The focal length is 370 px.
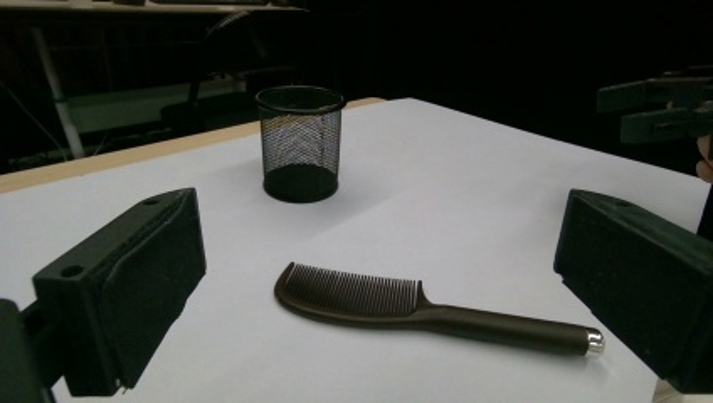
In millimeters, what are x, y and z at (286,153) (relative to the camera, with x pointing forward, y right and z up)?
(351, -67, 46)

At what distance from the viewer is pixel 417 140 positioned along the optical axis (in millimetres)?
558

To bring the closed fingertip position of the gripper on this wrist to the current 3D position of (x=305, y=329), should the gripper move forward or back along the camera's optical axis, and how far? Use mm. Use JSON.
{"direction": "forward", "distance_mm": 129}

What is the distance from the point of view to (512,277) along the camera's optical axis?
0.301 meters

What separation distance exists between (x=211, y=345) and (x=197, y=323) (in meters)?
0.021

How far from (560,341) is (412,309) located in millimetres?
94

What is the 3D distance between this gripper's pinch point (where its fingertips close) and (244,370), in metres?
0.159

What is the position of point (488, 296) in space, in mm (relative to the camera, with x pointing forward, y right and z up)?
(279, 101, -73)

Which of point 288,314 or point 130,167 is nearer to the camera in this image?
point 288,314

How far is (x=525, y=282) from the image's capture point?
297 mm

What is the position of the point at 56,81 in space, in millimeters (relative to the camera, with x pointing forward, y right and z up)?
(1315, -1091, 438)

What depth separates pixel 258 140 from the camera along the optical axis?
20.22 inches

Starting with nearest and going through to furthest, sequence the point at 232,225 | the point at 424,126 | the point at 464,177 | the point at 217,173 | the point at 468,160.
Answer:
the point at 232,225 → the point at 217,173 → the point at 464,177 → the point at 468,160 → the point at 424,126

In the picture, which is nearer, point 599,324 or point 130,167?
point 599,324

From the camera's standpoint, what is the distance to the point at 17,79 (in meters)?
1.388

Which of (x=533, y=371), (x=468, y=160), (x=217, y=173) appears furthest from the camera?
(x=468, y=160)

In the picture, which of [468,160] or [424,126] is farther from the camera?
[424,126]

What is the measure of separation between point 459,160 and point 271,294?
336 mm

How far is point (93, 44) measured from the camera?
1.458 m

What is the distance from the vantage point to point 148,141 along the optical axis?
1993 millimetres

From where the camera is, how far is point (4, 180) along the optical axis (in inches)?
16.17

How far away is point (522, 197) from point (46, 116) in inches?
72.20

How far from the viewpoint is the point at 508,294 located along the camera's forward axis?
0.282 m

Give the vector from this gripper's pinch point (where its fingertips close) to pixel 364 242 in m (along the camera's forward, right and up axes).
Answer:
(0.217, -0.003, -0.035)

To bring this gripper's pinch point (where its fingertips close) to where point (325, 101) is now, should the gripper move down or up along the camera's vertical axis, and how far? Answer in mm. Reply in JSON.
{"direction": "up", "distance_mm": 108}

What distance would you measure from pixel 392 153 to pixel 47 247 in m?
0.381

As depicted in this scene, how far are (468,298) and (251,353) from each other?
0.525ft
